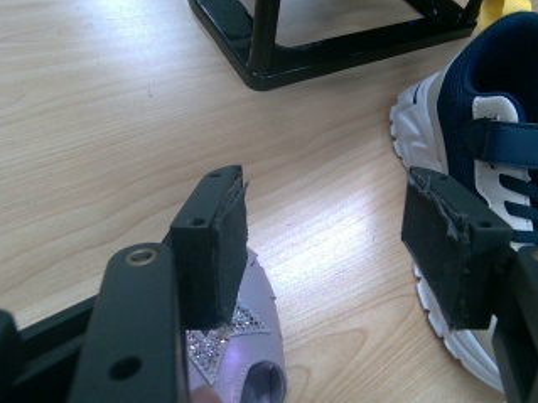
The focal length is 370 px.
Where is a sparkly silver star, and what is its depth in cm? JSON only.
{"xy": [206, 344], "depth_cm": 13.2}
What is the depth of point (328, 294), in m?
0.205
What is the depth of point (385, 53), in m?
0.331
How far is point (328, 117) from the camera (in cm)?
28.1
